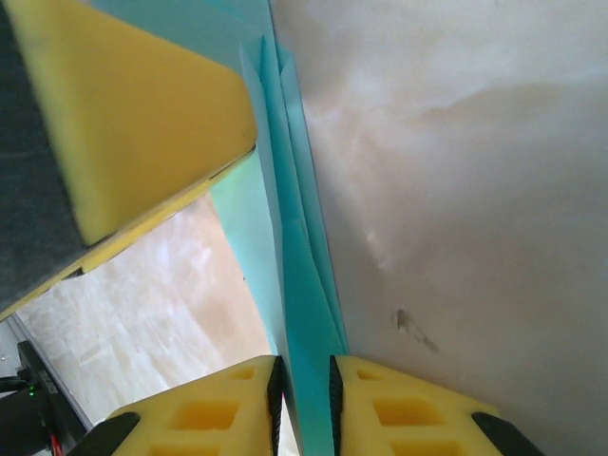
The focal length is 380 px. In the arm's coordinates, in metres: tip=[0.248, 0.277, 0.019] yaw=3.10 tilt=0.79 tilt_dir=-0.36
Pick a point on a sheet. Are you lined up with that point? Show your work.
Sheet: at (296, 265)
Going straight down, the gripper lands at: (306, 373)
Error right in the picture ≈ -0.006 m
Error up in the picture ≈ 0.027 m
Picture right, in the arm's axes = (cos(yaw), sin(yaw)) = (cos(3.10), sin(3.10)) = (-0.999, 0.042)
Picture up, in the arm's axes = (-sin(yaw), cos(yaw)) = (-0.042, -0.999)
Move = error right · picture right + error up · picture up = -0.006 · (-0.999, 0.042) + 0.027 · (-0.042, -0.999) = (0.005, -0.027) m
Goal = tip + move = (0.248, 0.277) + (0.005, -0.027) = (0.253, 0.250) m
Length of the move = √(0.005² + (-0.027)²) = 0.027 m
Lined up (within 0.02 m)? 0.027 ≥ 0.02, so no
